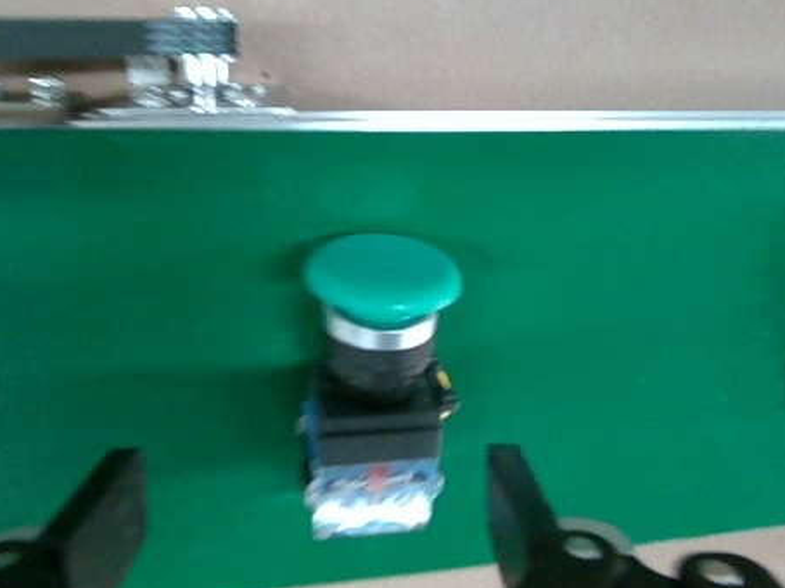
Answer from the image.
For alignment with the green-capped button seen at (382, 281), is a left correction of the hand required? nope
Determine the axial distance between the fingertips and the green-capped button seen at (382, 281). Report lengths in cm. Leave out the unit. 1
